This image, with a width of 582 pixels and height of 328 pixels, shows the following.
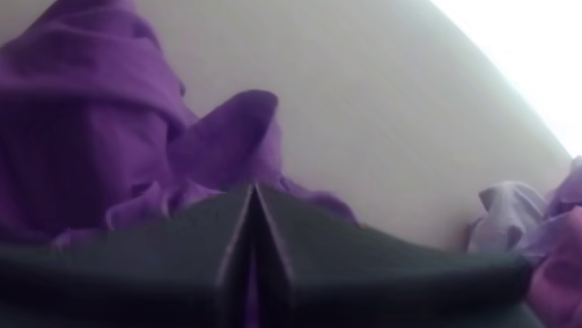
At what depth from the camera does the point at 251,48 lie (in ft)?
1.003

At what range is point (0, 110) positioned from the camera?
0.146 meters

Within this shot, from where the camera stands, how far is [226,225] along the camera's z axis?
70mm

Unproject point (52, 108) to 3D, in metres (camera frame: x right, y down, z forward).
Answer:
(-0.102, -0.020, 0.148)

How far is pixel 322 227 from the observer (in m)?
0.068

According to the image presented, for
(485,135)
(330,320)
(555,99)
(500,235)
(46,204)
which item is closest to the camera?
(330,320)

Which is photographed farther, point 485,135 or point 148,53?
point 485,135

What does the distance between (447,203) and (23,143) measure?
0.298 meters

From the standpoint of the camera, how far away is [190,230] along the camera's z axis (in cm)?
6.5

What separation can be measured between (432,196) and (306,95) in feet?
0.427

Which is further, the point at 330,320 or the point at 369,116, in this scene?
the point at 369,116

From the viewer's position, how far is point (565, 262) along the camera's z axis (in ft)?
0.514

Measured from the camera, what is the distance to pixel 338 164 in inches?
11.44

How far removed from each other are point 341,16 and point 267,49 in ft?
0.310

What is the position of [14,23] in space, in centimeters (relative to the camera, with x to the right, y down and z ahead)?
(-21.5, -10.0, 24.0)

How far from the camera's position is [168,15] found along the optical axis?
292 mm

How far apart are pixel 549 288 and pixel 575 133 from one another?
38.6cm

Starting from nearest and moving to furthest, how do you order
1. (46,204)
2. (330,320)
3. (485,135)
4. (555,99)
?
(330,320)
(46,204)
(485,135)
(555,99)

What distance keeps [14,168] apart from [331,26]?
0.941 feet

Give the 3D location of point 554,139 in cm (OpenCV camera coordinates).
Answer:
(31.9, -1.3, 40.4)

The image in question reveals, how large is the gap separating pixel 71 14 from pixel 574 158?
52.9 cm

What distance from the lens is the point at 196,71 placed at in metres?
0.281

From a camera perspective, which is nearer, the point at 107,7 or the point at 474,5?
the point at 107,7
